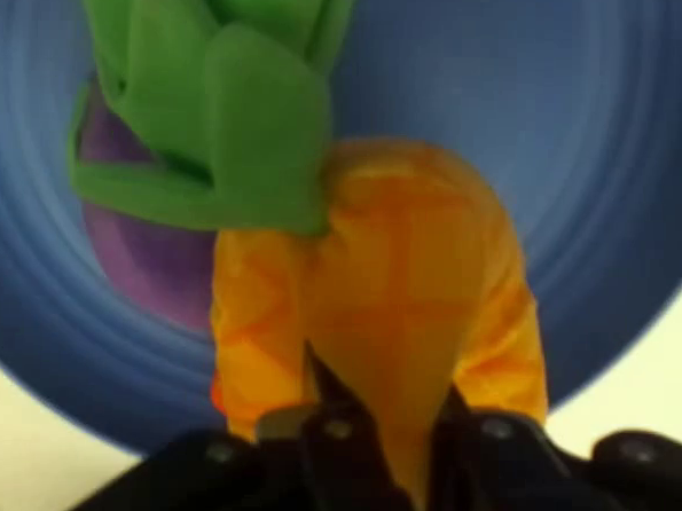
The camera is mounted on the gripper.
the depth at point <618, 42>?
270 millimeters.

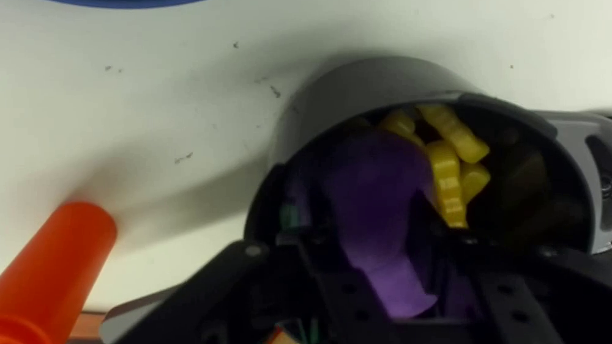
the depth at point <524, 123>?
143 millimeters.

